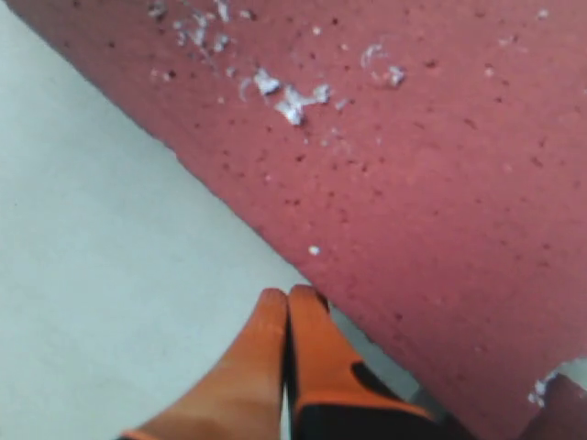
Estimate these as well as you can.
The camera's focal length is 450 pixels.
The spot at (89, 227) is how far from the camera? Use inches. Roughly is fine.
Somewhere near 6 inches.
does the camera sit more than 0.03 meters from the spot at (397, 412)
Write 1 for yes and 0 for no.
1
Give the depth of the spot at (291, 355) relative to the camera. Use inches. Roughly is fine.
Close to 4 inches.
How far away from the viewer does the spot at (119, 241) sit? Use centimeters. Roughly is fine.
Its depth is about 16 centimeters.
